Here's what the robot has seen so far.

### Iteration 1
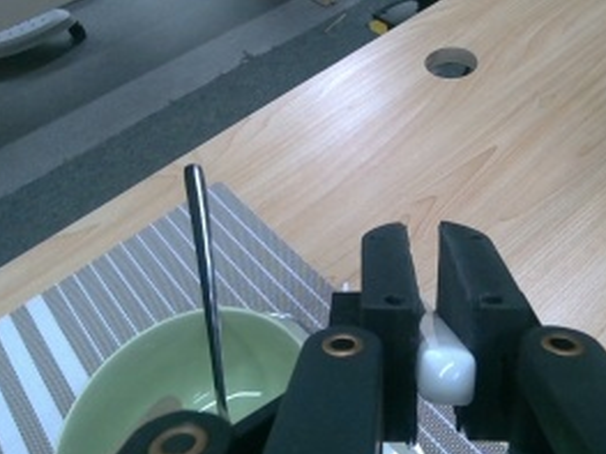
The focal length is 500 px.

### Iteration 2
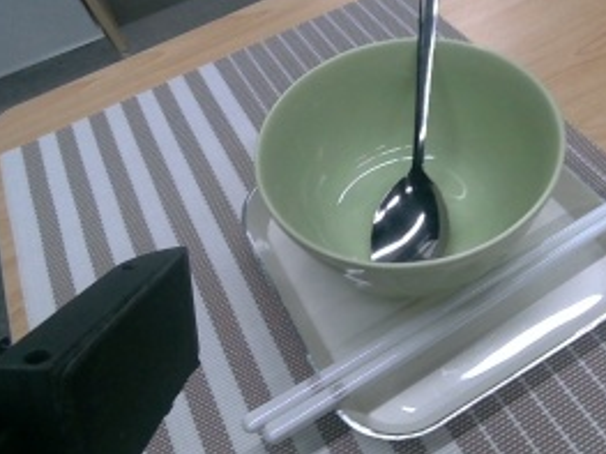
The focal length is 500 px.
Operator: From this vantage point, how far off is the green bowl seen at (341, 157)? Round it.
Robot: Around 10 inches
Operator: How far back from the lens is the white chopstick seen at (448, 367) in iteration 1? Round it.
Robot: Around 3 inches
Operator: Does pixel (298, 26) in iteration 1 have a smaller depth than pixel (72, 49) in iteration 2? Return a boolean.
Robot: False
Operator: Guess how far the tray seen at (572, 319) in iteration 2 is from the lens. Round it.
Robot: Around 8 inches
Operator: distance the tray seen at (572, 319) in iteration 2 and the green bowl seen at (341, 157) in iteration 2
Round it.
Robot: Around 5 inches
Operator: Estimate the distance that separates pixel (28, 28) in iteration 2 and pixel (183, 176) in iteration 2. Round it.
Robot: Around 50 inches
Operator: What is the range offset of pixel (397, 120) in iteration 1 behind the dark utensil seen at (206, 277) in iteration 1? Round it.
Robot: Around 7 inches
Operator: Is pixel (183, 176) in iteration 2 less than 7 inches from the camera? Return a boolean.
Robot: False
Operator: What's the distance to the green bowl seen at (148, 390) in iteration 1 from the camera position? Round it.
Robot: Around 11 inches
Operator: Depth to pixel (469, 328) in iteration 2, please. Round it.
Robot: Around 8 inches
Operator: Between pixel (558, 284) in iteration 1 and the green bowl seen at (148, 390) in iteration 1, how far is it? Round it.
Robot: Around 10 inches
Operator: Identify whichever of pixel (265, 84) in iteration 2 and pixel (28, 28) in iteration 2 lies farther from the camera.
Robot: Pixel (28, 28) in iteration 2
